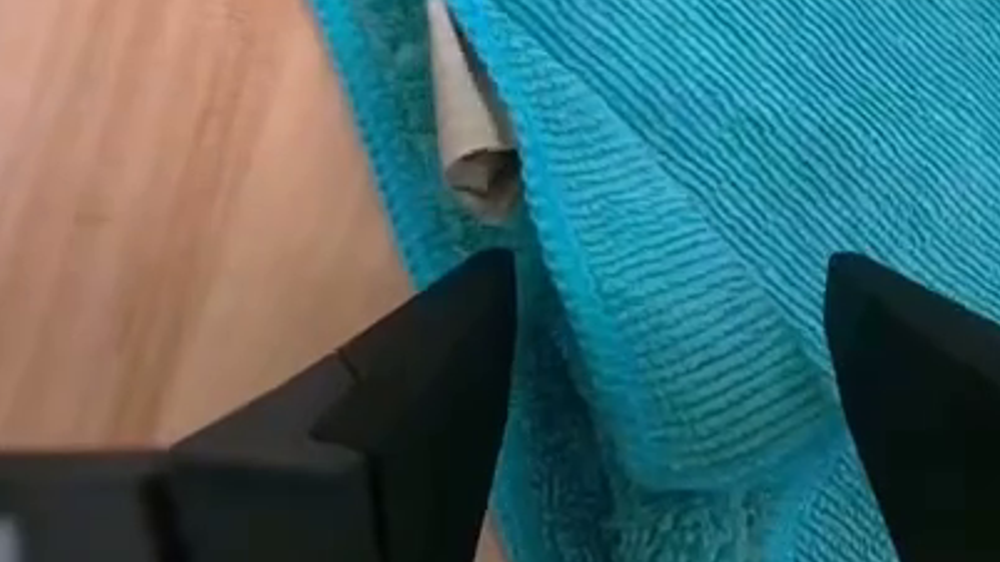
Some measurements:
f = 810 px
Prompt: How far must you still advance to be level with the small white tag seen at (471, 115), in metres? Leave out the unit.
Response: 0.015

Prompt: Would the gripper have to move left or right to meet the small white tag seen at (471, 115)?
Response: left

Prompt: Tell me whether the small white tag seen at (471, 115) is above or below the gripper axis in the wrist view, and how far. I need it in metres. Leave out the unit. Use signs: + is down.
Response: -0.022

